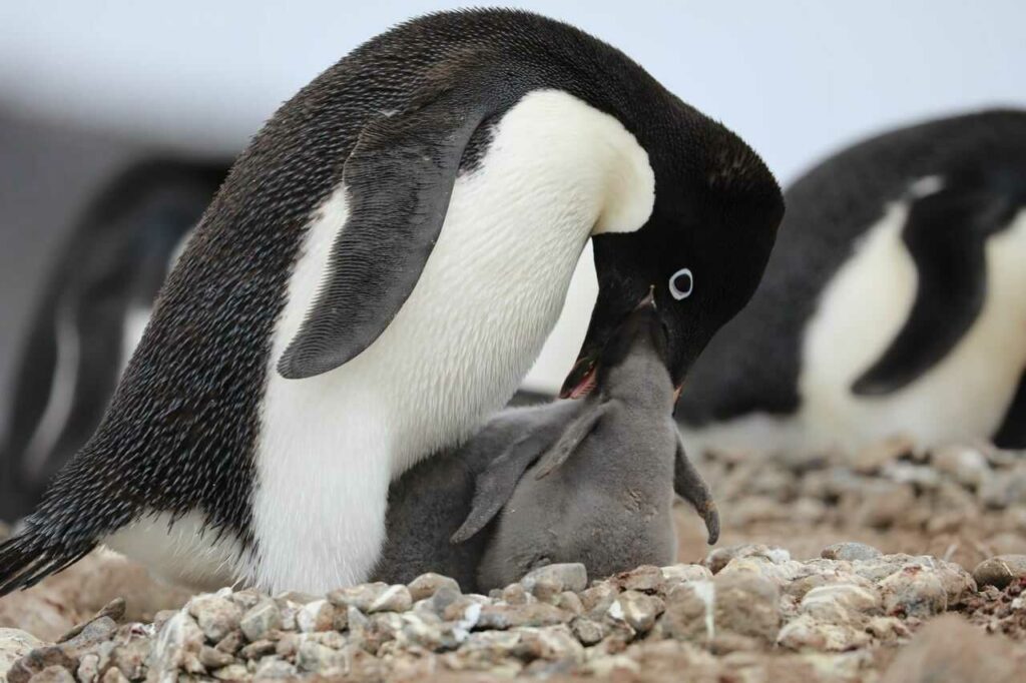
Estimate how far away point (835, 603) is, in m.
8.31
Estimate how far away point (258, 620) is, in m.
8.32
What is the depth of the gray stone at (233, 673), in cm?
830.7
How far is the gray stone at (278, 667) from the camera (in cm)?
829.1
